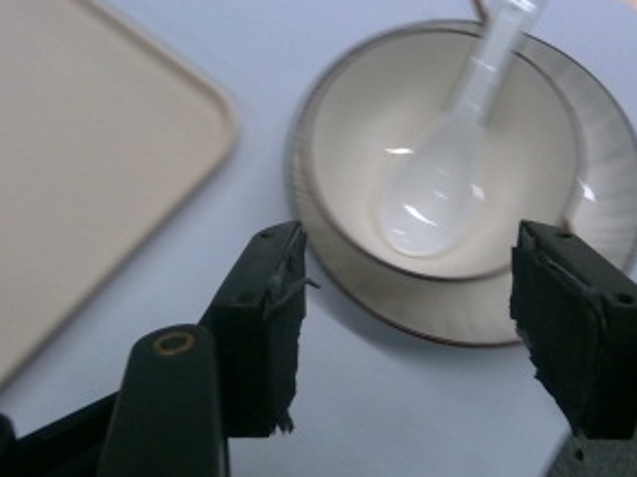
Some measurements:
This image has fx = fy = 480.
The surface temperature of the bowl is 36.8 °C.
What's the z-distance of the bowl at (353, 147) from the camera? Reply in plain English.
Approximately 225 millimeters.
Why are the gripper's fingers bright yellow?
They are black, not yellow.
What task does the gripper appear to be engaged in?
The gripper appears to be handling tableware on a table.
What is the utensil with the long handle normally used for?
Eating soup or other liquid foods.
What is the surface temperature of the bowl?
The surface temperature of the bowl is 36.8 °C.
